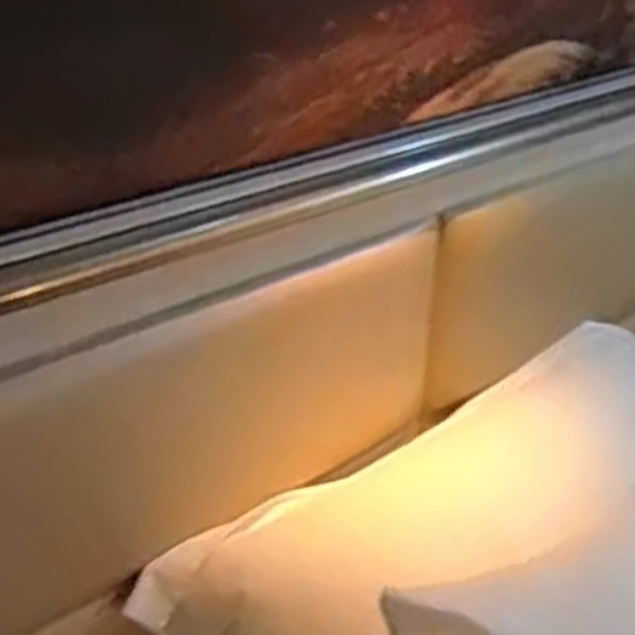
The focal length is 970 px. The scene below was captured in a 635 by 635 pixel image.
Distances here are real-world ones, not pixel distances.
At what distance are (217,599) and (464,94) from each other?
0.615 metres

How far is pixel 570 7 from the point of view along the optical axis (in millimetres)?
1141

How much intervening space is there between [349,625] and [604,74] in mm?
755

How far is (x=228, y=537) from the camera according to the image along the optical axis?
3.500 ft

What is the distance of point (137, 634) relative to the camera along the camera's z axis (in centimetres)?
108.1

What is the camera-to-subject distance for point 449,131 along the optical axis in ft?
3.587

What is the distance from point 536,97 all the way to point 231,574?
659 mm

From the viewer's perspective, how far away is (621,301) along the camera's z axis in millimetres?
1500

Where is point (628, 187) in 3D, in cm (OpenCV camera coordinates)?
(46.4, -19.4, 141.8)

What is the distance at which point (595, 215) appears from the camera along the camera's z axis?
1402 mm

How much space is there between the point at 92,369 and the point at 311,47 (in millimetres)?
361

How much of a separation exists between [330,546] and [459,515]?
160 mm

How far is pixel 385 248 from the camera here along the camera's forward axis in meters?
1.098

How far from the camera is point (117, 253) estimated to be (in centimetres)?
87.2

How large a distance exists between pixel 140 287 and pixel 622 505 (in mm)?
626

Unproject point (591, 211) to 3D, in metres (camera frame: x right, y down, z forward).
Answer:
(0.401, -0.155, 1.394)

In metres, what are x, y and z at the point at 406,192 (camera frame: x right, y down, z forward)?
(0.099, -0.137, 1.078)

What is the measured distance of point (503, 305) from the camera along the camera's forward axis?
1360 millimetres
